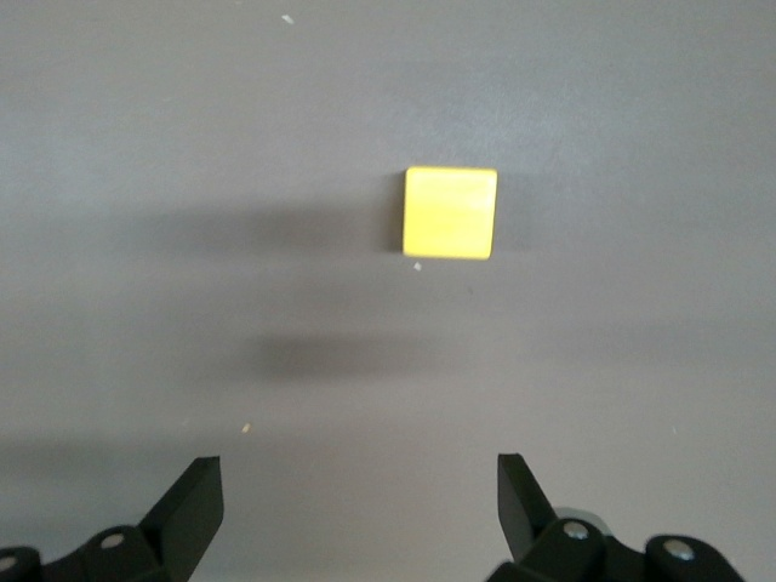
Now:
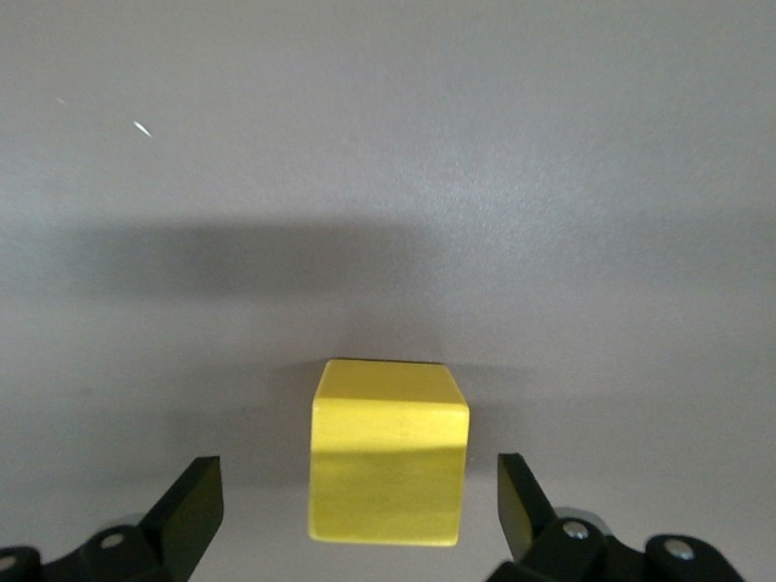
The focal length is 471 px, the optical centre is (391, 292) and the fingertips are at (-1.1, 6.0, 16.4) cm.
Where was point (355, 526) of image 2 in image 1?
[429, 244]
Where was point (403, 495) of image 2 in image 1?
[456, 225]
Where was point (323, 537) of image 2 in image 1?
[412, 251]
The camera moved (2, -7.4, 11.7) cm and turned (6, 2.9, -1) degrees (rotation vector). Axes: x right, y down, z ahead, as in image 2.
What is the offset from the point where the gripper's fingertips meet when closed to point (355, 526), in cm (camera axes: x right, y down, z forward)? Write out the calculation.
Same point in image 1: (429, 244)
Lens distortion: small
Corrected for the turn = (429, 244) rotated by (-6, -2.9, 1) degrees = (405, 294)
Disparity in y = 294 - 526 = -232 px
Pixels from centre = 294 - 292 = 2 px
Depth = (focal length * move down - pixels from centre * move ahead) / disparity = (471 * (-7.4) - 2 * 11.7) / (-232) = (-3485.4 - 23.4) / (-232) = -3508.8 / (-232) = 15.1 cm
Right of the camera = (x - centre x) * depth / focal length = (355 - 391) * 15.1 / 471 = -1.2 cm
Down from the camera = (y - centre y) * depth / focal length = (526 - 292) * 15.1 / 471 = 7.5 cm
Offset = (right, down, depth) - fingertips = (-1.2, 7.5, 15.1) - (-1.1, 6.0, 16.4) = (-0.1, 1.5, -1.3) cm
Between the fingers? maybe
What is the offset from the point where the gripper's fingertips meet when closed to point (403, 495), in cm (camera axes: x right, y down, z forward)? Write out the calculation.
Same point in image 1: (456, 225)
Lens distortion: small
Corrected for the turn = (456, 225) rotated by (-6, -2.9, 1) degrees = (432, 276)
Disparity in y = 276 - 495 = -219 px
Pixels from centre = 276 - 292 = -16 px
Depth = (focal length * move down - pixels from centre * move ahead) / disparity = (471 * (-7.4) - (-16) * 11.7) / (-219) = (-3485.4 - (-187.2)) / (-219) = -3298.2 / (-219) = 15.1 cm
Right of the camera = (x - centre x) * depth / focal length = (403 - 391) * 15.1 / 471 = 0.4 cm
Down from the camera = (y - centre y) * depth / focal length = (495 - 292) * 15.1 / 471 = 6.5 cm
Offset = (right, down, depth) - fingertips = (0.4, 6.5, 15.1) - (-1.1, 6.0, 16.4) = (1.5, 0.5, -1.3) cm
Between the fingers? yes
